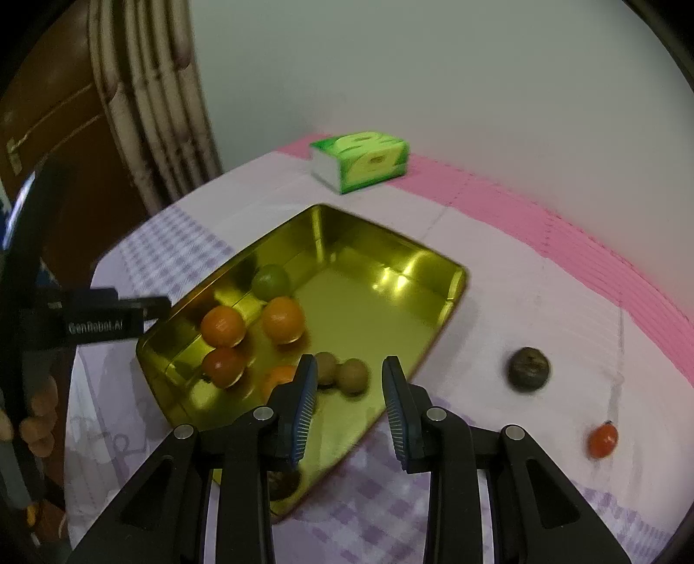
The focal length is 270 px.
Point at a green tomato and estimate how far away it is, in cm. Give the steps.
Position in the image: (271, 280)
Endpoints: (251, 288), (288, 276)
Apparent size = sqrt((288 - 251)^2 + (288 - 276)^2) = 39 px
Physical size: about 3.6 cm
Distance from the camera = focal length * physical size / apparent size = 270 * 3.6 / 39 = 24.9 cm
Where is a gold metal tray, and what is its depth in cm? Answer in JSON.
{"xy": [374, 294], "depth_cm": 25.4}
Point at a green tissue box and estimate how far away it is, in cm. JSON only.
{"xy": [352, 161], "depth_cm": 34.8}
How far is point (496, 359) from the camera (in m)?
0.204
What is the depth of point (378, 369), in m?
0.206
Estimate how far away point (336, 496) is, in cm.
14.4
